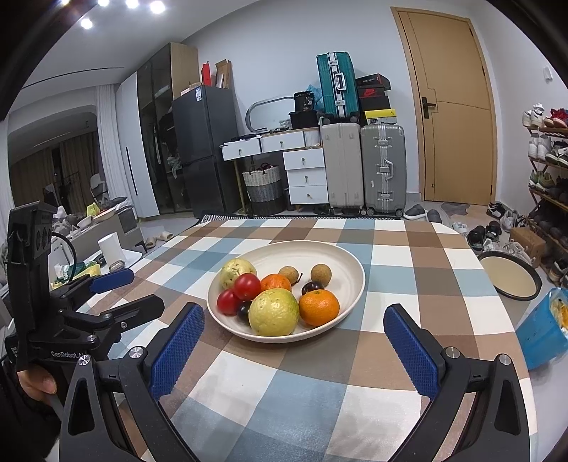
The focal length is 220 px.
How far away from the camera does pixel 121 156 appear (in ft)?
8.02

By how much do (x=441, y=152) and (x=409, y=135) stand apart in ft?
1.20

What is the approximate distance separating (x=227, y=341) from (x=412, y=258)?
28.8 centimetres

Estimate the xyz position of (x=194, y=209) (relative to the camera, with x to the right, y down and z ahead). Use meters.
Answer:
(-1.165, -0.432, 2.338)

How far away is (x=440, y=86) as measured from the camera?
129.3 centimetres

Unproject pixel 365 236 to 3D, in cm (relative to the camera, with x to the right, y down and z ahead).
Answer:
(13.5, -1.7, 39.5)

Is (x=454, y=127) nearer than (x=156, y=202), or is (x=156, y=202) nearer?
(x=454, y=127)

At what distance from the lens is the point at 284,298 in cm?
19.9

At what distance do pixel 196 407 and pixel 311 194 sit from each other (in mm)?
1814

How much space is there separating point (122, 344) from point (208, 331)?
13.8 centimetres

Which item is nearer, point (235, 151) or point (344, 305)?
point (344, 305)

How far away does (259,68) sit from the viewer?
1.75 m

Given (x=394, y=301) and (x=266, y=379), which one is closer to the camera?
(x=266, y=379)

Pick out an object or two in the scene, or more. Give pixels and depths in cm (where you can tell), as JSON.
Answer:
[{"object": "cream bowl", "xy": [351, 270], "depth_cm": 28.0}, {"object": "blue bag", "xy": [542, 330]}, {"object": "round tray", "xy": [509, 277]}]

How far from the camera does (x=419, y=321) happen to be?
0.20 metres

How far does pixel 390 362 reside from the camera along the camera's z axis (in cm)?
16.4

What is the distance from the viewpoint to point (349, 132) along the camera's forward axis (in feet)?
4.82

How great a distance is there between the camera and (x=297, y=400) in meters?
0.15
